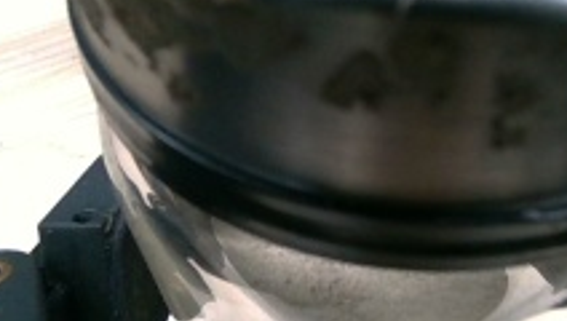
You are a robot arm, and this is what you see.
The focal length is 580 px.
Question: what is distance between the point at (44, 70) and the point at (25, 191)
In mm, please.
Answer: 57

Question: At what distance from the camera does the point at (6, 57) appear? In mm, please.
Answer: 234

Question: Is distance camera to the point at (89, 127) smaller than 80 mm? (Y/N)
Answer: N

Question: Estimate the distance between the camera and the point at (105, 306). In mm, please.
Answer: 76

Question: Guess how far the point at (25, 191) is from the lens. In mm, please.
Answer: 193

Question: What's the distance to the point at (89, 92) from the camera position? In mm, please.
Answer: 218

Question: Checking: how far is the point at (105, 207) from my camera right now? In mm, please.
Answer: 79

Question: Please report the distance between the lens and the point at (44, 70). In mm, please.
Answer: 227

